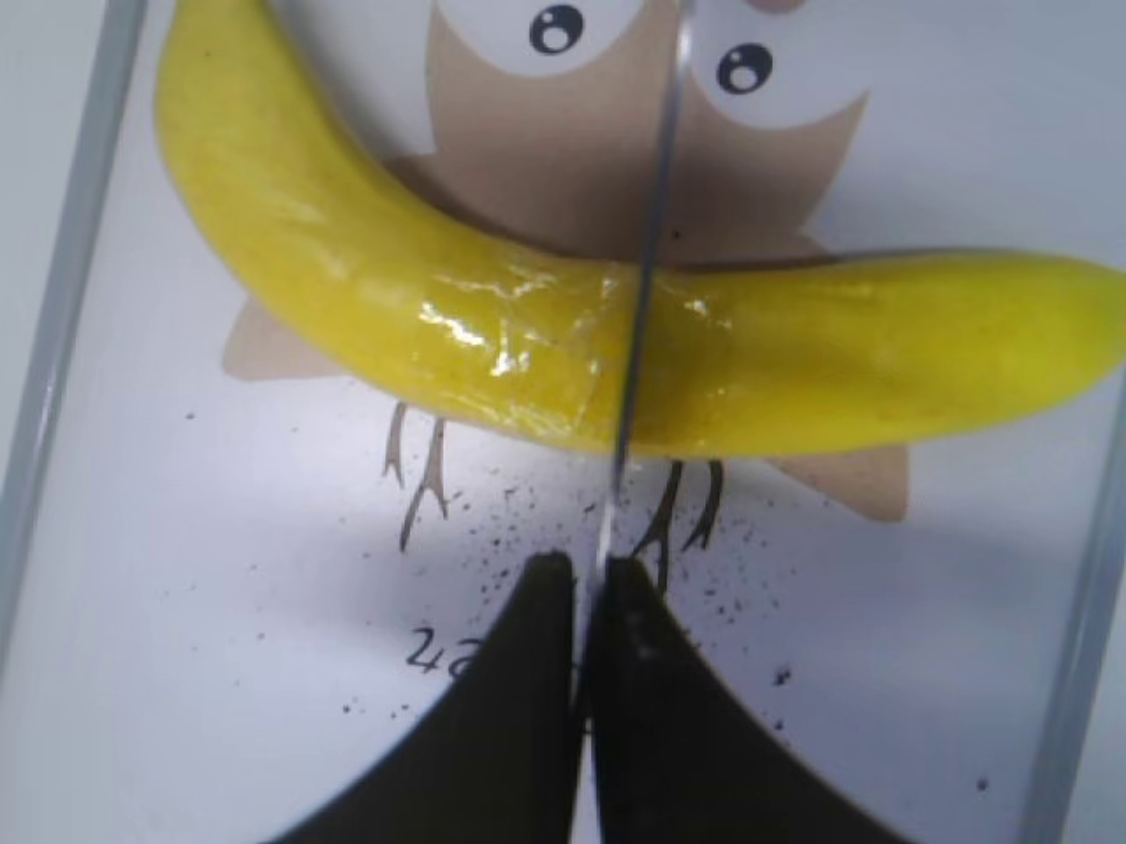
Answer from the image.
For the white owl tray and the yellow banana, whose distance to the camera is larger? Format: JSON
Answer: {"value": "white owl tray"}
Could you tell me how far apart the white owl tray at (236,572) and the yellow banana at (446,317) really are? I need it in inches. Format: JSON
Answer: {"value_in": 2.9}
